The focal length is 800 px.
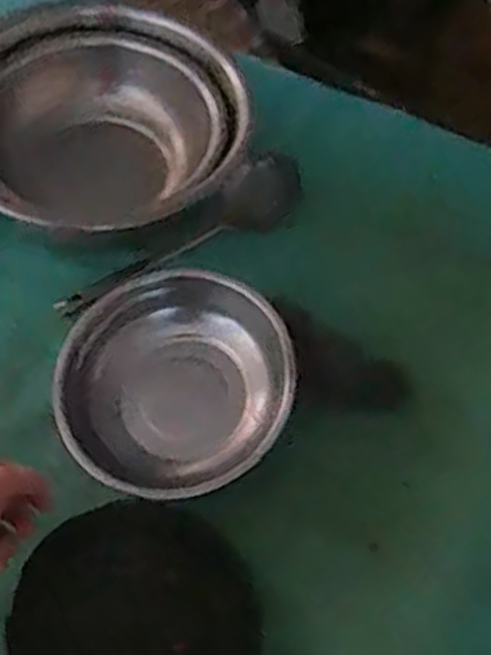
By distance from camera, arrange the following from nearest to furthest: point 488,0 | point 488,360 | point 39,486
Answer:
point 39,486, point 488,360, point 488,0

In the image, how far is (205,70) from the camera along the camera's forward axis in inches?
37.54

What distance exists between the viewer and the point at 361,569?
73.2cm

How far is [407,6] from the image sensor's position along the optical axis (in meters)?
2.009

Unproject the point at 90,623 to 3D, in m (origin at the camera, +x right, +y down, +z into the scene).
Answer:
(-0.130, 0.249, 0.646)

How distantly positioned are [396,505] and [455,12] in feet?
5.087

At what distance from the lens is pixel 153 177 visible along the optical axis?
3.244ft

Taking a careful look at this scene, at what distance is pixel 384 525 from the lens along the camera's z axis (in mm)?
755

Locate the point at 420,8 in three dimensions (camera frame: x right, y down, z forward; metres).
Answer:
(0.414, -0.759, 2.005)

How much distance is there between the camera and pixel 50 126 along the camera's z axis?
0.987m

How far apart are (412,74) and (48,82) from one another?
4.332 ft

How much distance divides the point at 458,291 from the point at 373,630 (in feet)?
1.261

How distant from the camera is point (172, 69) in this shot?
0.963 meters

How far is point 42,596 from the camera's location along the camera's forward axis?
2.137ft

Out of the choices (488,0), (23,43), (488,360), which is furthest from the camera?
(488,0)

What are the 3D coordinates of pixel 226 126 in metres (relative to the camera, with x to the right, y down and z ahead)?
(-0.024, -0.231, 0.942)

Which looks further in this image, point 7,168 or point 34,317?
point 7,168

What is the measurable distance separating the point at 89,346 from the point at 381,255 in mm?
348

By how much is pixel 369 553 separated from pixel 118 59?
643mm

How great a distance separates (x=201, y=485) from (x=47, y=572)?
0.502 feet

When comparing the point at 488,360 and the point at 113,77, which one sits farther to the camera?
the point at 113,77

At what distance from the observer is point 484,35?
1975 millimetres

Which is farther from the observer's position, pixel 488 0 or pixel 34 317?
pixel 488 0
